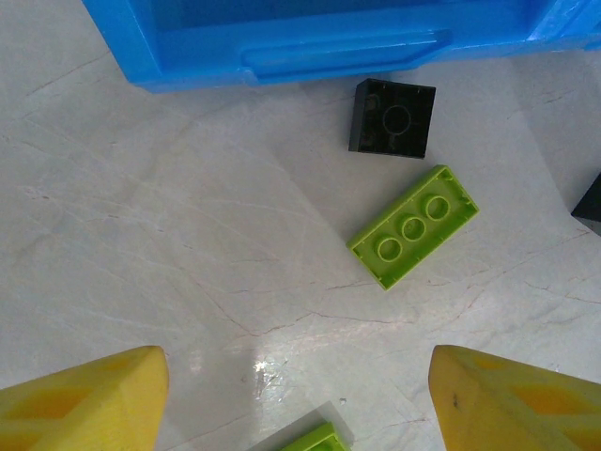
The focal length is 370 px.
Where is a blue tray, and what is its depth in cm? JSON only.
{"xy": [170, 44], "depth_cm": 11.8}
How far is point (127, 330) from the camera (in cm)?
19.6
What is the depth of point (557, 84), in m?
0.19
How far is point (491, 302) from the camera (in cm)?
21.6
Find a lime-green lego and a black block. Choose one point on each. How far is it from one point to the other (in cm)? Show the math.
Lime-green lego: pixel (437, 207), depth ≈ 19.1 cm
Black block: pixel (392, 112), depth ≈ 16.5 cm
Offset in the image plane ≈ 5.1 cm
Depth offset = 19.1 − 16.5 = 2.6 cm
Total distance = √(offset in the image plane² + depth offset²) = √(5.1² + 2.6²) = 5.7 cm
